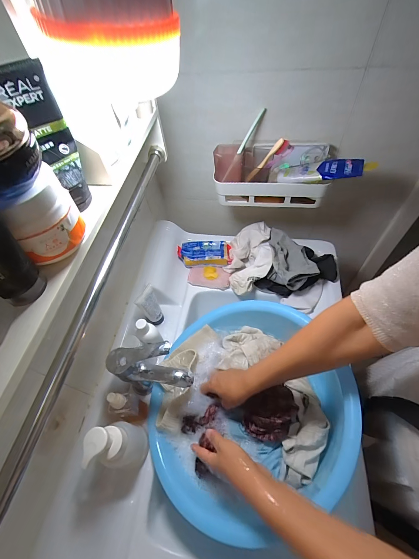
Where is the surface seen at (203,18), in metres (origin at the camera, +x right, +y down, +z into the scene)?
(-0.013, -0.516, 0.519)

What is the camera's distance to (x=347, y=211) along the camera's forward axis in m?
0.71

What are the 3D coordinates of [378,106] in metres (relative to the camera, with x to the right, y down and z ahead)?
(0.338, -0.346, 0.525)

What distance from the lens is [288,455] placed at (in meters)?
0.44

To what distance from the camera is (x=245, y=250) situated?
0.69 meters

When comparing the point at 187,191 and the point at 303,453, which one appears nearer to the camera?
the point at 303,453

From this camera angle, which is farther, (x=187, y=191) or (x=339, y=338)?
(x=187, y=191)

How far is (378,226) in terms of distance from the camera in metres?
0.75

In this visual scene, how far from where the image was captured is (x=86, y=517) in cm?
41.1

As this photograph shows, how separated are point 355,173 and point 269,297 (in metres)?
0.33

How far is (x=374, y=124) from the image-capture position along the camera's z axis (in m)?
0.56

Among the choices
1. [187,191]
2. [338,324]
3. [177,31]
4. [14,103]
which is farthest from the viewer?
[187,191]

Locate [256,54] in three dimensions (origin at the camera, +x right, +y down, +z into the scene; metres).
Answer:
(0.082, -0.388, 0.454)

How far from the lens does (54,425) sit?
0.38 m

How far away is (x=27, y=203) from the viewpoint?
0.21 m

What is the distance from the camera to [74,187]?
11.15 inches

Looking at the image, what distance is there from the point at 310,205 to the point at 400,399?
1.356 ft

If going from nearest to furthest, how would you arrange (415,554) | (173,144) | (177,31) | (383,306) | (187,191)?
(177,31) < (383,306) < (415,554) < (173,144) < (187,191)

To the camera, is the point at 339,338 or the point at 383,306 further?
the point at 339,338

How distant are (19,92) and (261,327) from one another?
1.739 feet

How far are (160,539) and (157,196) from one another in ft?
2.48

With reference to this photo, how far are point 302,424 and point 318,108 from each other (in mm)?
615

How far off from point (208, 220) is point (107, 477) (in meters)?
0.67
